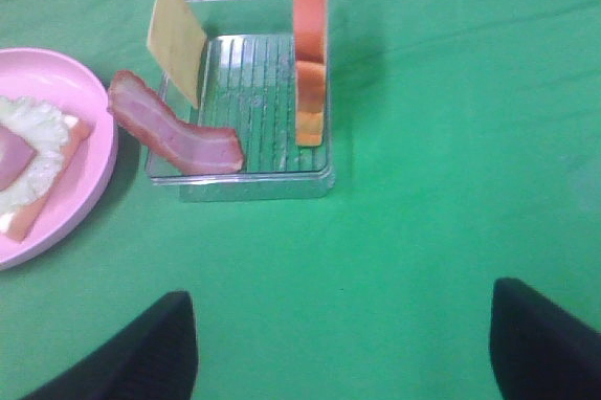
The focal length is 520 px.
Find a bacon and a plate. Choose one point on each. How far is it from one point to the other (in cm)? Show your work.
Bacon: pixel (196, 149), depth: about 40.5 cm
Plate: pixel (43, 73), depth: about 46.3 cm
Offset in the image plane: about 16.4 cm
Depth offset = 46.3 - 40.5 = 5.8 cm
Distance = sqrt(offset in the image plane^2 + depth offset^2) = sqrt(16.4^2 + 5.8^2) = 17.4 cm
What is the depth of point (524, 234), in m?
0.374
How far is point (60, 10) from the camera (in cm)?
50.5
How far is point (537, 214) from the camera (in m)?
0.380
